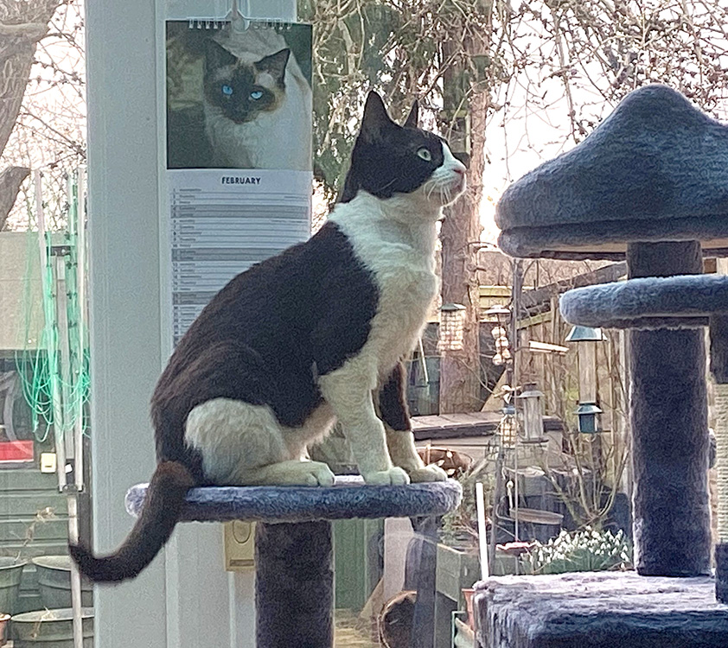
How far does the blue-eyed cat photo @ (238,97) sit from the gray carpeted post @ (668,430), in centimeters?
58

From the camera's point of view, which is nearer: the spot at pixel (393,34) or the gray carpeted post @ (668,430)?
gray carpeted post @ (668,430)

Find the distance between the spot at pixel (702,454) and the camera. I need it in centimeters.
180

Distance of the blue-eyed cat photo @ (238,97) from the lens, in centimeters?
190

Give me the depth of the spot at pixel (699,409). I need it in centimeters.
181

